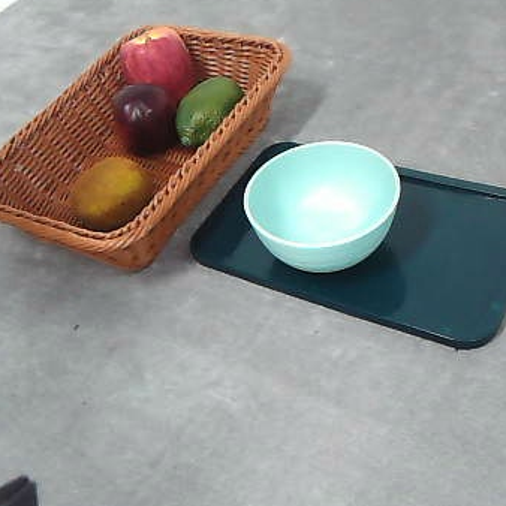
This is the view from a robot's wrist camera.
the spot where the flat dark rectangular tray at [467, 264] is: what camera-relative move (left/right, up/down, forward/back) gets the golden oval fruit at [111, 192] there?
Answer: 29 centimetres to the right, 7 centimetres down, 4 centimetres back
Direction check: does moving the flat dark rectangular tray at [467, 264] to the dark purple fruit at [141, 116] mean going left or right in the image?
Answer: Left
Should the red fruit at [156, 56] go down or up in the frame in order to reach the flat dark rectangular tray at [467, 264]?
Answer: Down
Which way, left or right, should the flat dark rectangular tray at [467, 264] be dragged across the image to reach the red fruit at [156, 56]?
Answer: Left
